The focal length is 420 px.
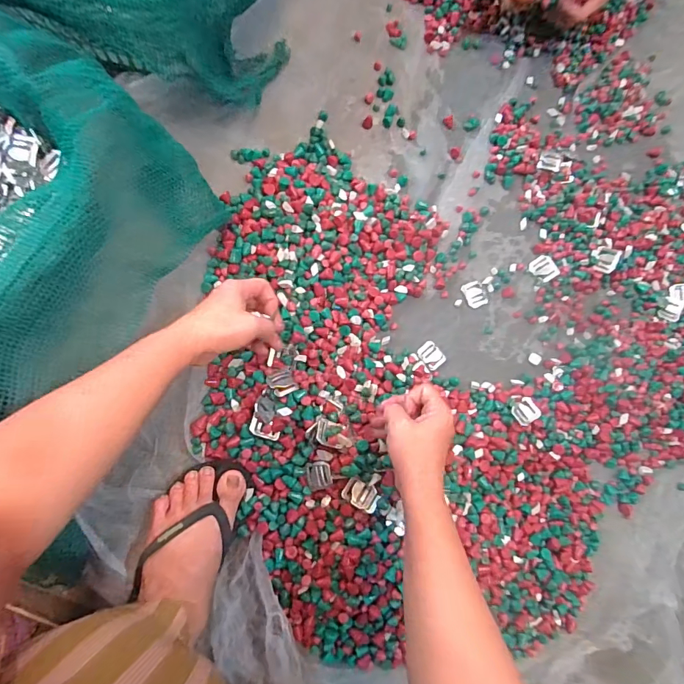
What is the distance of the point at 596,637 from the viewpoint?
20.52 inches

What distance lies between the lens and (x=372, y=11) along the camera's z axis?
2.054 feet

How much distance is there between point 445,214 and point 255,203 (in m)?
0.260

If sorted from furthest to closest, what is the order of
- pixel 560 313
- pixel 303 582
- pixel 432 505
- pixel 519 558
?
1. pixel 560 313
2. pixel 519 558
3. pixel 303 582
4. pixel 432 505

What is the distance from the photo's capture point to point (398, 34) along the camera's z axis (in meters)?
0.622

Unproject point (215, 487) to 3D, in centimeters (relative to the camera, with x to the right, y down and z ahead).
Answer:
(-14.5, 16.8, 47.9)

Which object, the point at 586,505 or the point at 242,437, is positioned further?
the point at 586,505

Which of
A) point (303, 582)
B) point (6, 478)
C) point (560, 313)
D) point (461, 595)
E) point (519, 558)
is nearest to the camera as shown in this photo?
point (6, 478)

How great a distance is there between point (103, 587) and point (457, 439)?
17.17 inches

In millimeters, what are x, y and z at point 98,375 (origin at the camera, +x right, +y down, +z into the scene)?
(-183, 26, 320)

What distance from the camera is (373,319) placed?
1.817ft

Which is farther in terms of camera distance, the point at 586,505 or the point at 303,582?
the point at 586,505

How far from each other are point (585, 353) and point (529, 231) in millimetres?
191

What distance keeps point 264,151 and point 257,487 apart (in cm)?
42.9

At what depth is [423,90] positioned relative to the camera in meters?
0.621

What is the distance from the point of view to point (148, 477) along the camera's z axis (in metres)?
0.473

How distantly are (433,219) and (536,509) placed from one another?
41.3cm

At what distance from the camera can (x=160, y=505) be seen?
466 mm

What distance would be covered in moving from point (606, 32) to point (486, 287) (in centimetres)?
43.5

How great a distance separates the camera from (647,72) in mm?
674

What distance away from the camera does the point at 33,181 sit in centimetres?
43.9

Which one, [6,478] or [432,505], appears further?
[432,505]

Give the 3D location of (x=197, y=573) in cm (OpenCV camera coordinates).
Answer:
(-15.1, 24.3, 43.4)
